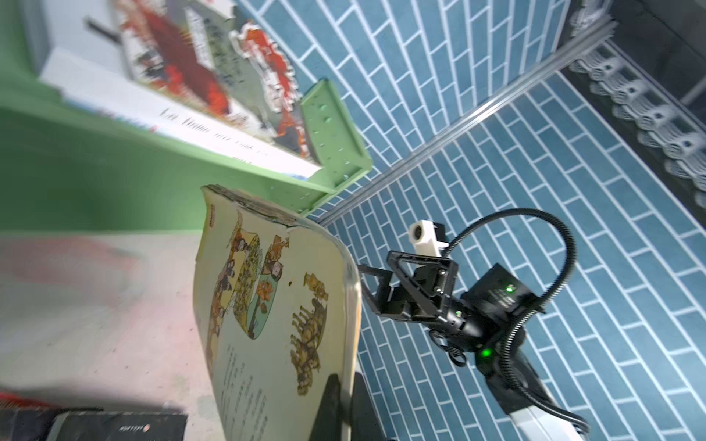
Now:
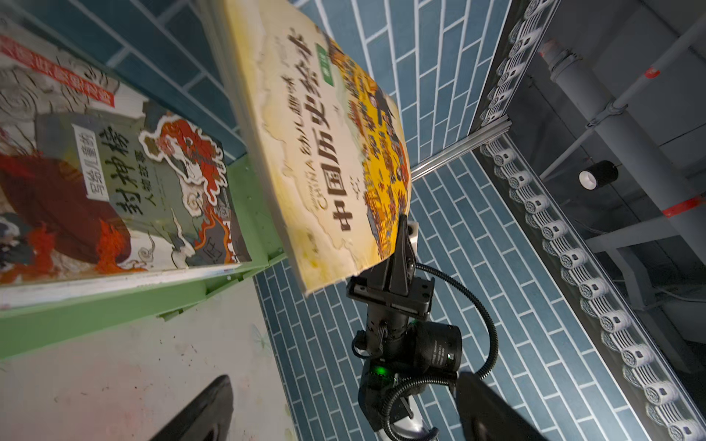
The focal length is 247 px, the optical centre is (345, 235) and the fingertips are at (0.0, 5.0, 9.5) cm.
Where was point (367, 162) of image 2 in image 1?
out of view
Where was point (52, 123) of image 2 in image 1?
[174, 1]
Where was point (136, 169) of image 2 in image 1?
[230, 56]
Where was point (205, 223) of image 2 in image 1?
[283, 121]
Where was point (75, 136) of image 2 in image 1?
[186, 15]
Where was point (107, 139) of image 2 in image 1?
[208, 26]
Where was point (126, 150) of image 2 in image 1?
[221, 40]
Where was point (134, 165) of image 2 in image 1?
[228, 53]
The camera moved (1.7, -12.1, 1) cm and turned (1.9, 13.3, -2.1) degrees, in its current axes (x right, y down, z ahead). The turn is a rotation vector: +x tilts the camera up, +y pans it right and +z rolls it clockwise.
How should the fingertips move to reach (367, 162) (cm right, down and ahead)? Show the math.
In image 1: out of view, so can't triangulate
Depth ≈ 19.9 cm
Right of the camera ≈ 1.8 cm
Down from the camera ≈ -5.6 cm
Offset = (right, down, depth) - fingertips = (1.8, -5.6, 19.9) - (0.0, 5.0, 9.5) = (1.8, -10.6, 10.4) cm
Is that point where the fingertips would close? no
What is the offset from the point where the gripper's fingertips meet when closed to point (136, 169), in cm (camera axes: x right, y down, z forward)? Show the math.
In image 1: (230, 56)
Lens distortion: small, but non-square pixels can throw off triangulation
Depth ≈ 23.0 cm
Right of the camera ≈ -19.4 cm
Down from the camera ≈ -5.9 cm
Offset = (right, down, depth) - fingertips = (-19.4, -5.9, 23.0) - (0.0, 5.0, 9.5) = (-19.4, -10.9, 13.5) cm
Is that point where the fingertips would close? no
